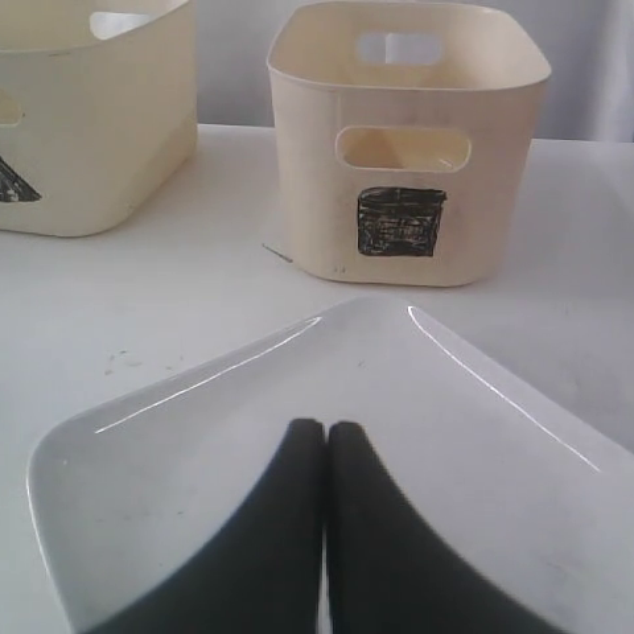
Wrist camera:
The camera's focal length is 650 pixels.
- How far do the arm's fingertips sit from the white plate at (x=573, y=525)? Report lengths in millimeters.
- Around 229mm.
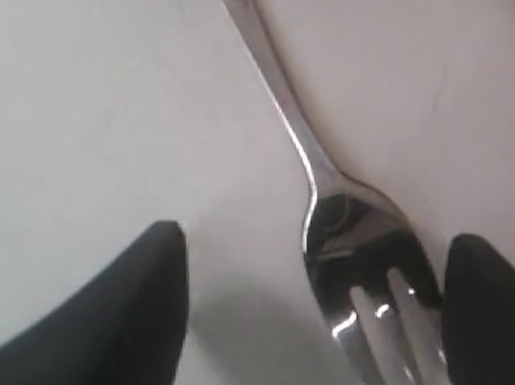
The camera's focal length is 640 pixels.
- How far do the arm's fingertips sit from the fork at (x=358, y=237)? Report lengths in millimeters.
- Around 19mm.
